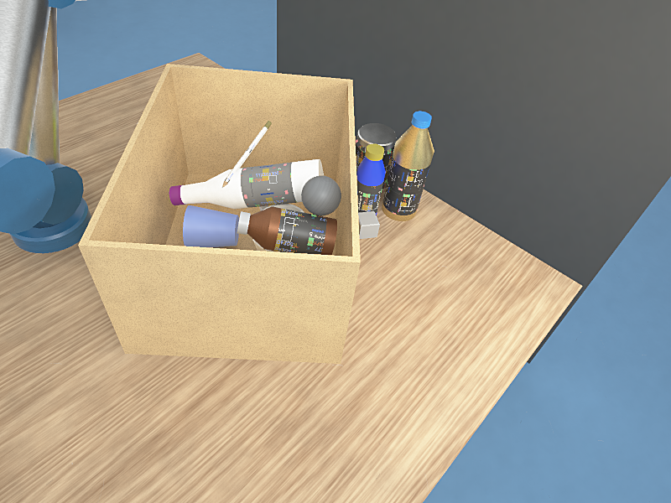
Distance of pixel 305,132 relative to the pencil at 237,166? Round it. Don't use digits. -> nineteen centimetres
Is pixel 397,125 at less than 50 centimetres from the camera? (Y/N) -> N
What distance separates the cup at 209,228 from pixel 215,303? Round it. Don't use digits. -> twenty-one centimetres
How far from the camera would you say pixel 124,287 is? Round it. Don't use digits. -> fifty-seven centimetres
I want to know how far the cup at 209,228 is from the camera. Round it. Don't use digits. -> seventy-seven centimetres
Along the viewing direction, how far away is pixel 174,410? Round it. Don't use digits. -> sixty-three centimetres
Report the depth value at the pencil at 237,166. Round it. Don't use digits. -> seventy-two centimetres
